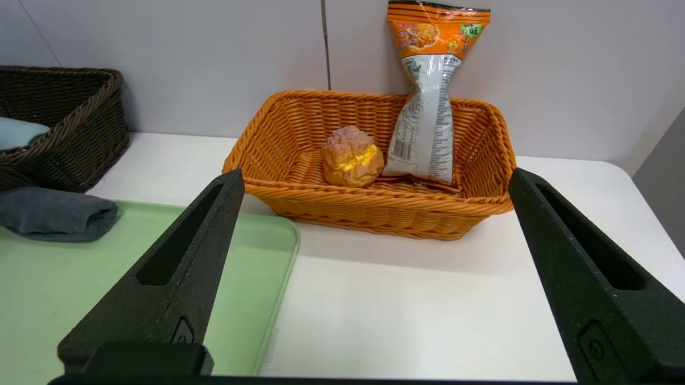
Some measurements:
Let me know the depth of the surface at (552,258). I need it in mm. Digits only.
90

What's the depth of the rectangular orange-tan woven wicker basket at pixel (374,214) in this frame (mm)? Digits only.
355

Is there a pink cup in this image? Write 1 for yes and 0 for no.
0

